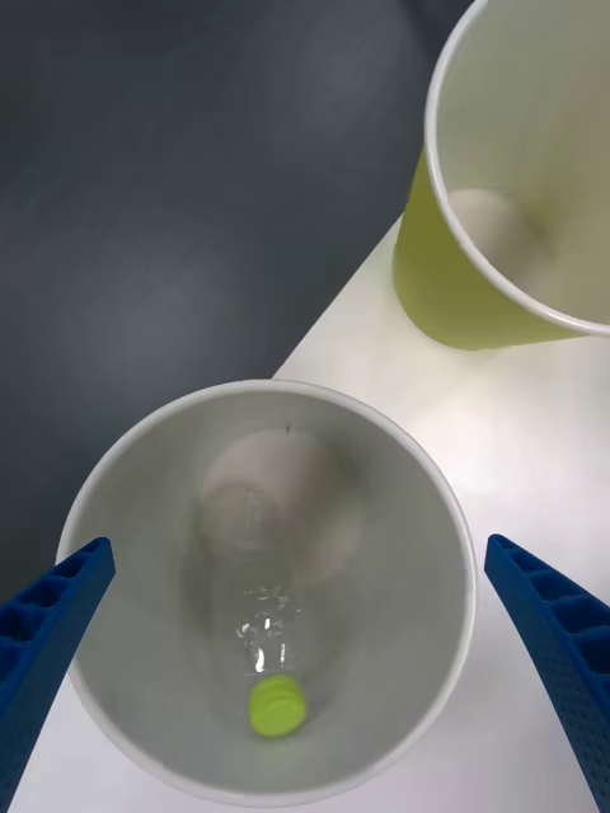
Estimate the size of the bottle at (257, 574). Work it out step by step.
Physical span ~ 18.0 cm
Opposite edges: (250, 485), (272, 736)
Apparent span = sqrt((272 - 250)**2 + (736 - 485)**2) = 252 px
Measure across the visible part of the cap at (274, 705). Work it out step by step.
Physical span ~ 3.5 cm
Opposite edges: (248, 705), (305, 705)
Apparent span = 305 - 248 = 57 px
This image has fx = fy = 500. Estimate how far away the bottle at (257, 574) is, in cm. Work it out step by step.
Depth = focal length * physical span / apparent span = 500 * 18.0 / 252 = 35.7 cm
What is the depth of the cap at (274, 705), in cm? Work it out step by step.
Depth = focal length * physical span / apparent span = 500 * 3.5 / 57 = 30.7 cm
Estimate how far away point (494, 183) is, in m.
0.450
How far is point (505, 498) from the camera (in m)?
0.475
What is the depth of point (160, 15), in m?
0.491
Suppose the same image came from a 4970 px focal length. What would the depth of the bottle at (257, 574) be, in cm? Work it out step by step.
Depth = focal length * physical span / apparent span = 4970 * 18.0 / 252 = 355.0 cm
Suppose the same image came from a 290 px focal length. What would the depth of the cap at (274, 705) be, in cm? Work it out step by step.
Depth = focal length * physical span / apparent span = 290 * 3.5 / 57 = 17.8 cm
